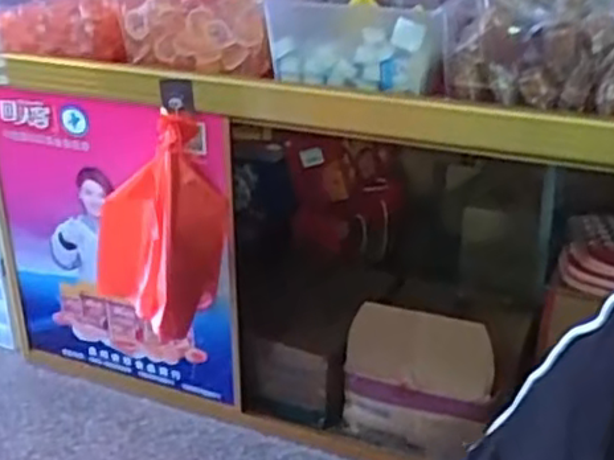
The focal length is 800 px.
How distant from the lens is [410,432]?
1.600 meters

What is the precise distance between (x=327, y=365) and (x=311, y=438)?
182 millimetres

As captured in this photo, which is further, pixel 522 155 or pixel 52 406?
pixel 52 406

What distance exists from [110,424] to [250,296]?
0.505 m

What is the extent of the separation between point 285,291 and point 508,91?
938 mm

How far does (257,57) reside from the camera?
146.0 centimetres

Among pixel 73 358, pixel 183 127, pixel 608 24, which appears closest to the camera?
pixel 608 24

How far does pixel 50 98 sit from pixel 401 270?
3.685 feet

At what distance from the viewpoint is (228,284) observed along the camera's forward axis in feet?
5.439

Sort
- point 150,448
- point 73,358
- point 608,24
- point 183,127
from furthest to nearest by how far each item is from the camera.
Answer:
point 73,358
point 150,448
point 183,127
point 608,24

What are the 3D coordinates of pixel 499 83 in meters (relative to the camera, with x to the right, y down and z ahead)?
(0.314, -0.239, 1.325)

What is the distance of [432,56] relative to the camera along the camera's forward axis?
52.07 inches

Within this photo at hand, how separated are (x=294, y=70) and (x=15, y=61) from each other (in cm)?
57.9

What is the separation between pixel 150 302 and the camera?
4.896 ft

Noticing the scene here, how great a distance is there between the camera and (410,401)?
61.55 inches

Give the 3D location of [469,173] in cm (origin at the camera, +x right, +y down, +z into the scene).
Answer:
(53.6, -18.6, 268.7)

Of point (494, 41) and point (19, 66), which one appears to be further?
point (19, 66)

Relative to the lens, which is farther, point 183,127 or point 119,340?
point 119,340

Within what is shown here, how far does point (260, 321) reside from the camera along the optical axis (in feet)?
6.647

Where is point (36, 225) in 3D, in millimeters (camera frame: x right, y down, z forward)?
(-579, -10, 1701)

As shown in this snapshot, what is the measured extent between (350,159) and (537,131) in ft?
3.266

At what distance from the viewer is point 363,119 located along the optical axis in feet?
4.437

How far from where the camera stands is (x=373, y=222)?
227.7 cm
